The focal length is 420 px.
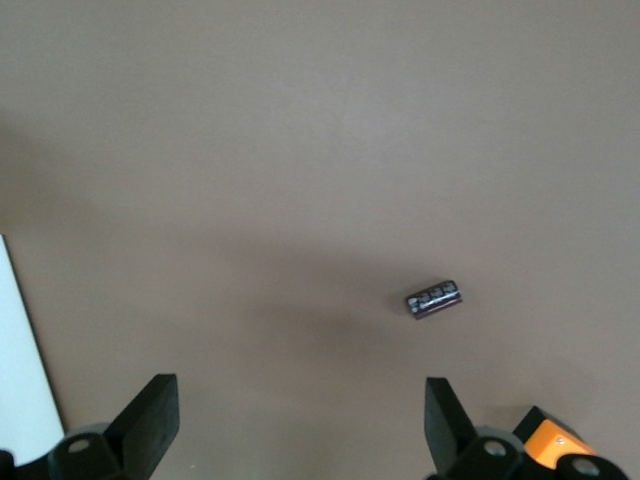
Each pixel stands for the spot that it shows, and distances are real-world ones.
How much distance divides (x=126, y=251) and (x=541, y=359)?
0.55m

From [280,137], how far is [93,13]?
265 millimetres

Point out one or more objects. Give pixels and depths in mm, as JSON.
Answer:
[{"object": "orange cube", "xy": [554, 440], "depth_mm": 508}, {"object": "dark cylinder", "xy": [434, 298], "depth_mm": 502}]

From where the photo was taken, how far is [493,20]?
0.47m

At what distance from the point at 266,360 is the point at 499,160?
0.39 m

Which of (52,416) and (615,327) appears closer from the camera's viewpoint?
(615,327)

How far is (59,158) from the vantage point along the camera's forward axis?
530 mm

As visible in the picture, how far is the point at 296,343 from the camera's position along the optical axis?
1.804 feet

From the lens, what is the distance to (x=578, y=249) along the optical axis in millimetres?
509

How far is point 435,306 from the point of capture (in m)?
0.50

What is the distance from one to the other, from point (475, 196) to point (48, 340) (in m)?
0.58

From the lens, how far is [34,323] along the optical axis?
22.28 inches

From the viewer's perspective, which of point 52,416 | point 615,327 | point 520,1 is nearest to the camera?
point 520,1

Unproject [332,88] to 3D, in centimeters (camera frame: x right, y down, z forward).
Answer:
(1.5, -18.0, 49.7)

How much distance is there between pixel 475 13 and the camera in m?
0.47

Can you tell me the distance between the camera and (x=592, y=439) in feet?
1.79

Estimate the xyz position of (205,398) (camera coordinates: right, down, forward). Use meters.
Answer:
(-0.153, 0.213, 0.570)

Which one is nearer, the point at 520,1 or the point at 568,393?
the point at 520,1
